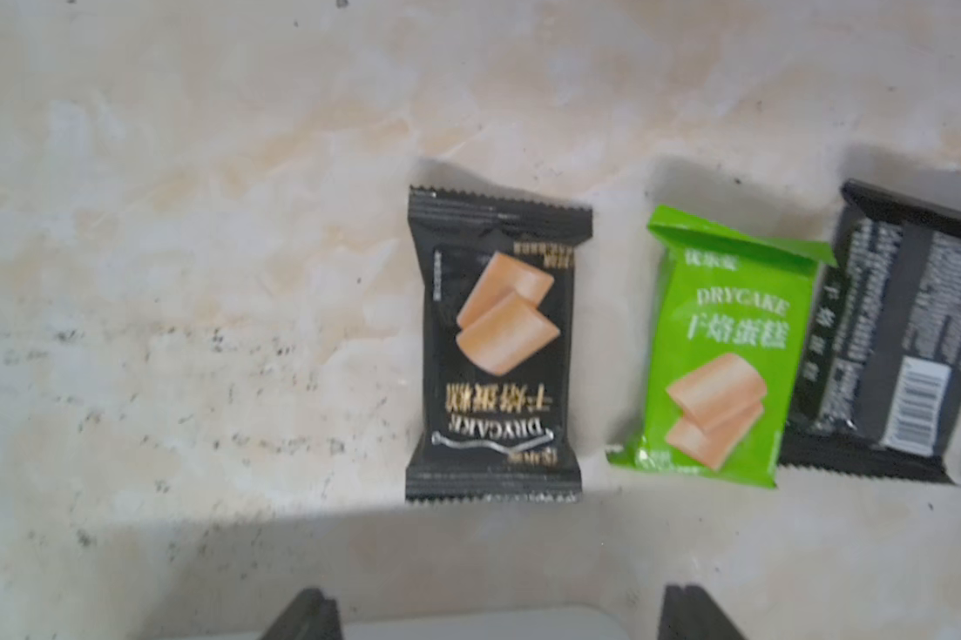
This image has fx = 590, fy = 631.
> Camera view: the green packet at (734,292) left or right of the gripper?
Right
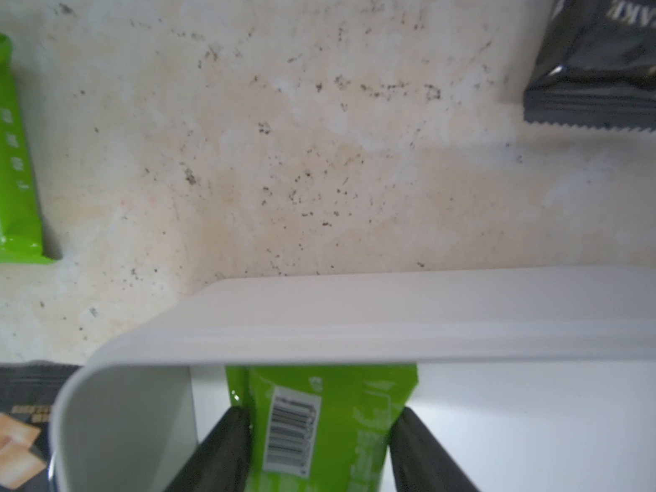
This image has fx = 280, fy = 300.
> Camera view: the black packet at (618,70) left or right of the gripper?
Right
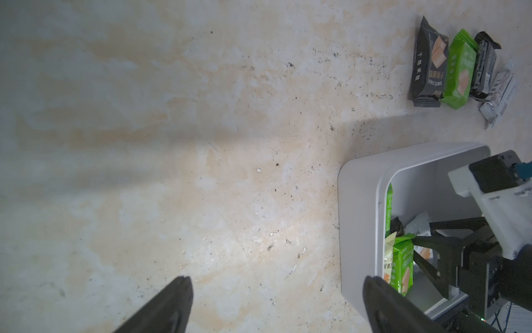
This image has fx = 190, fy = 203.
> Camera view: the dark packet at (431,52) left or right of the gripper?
Right
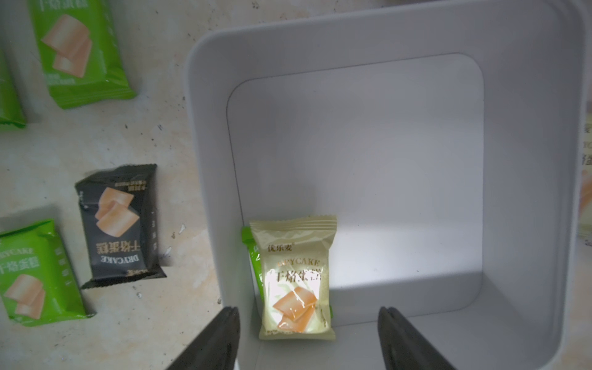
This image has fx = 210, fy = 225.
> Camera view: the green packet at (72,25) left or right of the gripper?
Left
